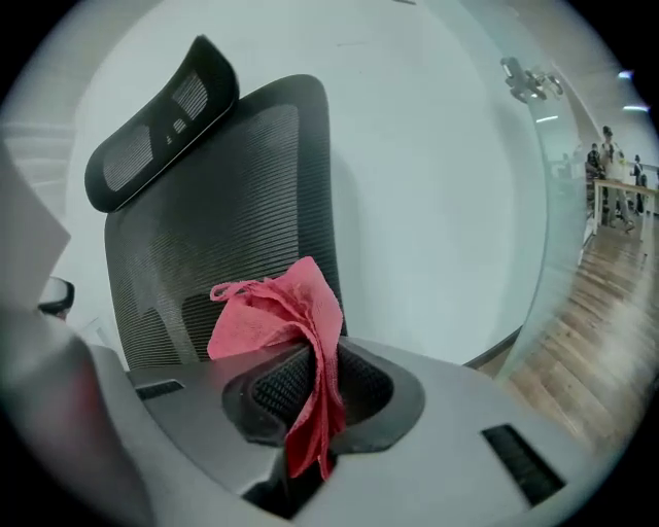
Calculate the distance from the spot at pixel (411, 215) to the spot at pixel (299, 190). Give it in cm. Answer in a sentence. The spot at pixel (411, 215) and the spot at pixel (299, 190) sit about 11.3 cm from each other.
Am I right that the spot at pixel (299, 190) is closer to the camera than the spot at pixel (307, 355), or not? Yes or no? No.
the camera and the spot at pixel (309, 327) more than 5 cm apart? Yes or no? Yes.
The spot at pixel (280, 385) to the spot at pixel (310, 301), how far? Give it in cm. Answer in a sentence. The vector from the spot at pixel (280, 385) to the spot at pixel (310, 301) has a length of 5.3 cm.
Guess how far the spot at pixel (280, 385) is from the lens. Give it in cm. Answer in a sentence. In camera coordinates, the spot at pixel (280, 385) has a depth of 6.3 cm.
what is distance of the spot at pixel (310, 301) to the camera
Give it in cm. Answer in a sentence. The estimated depth of the spot at pixel (310, 301) from the camera is 10.2 cm.
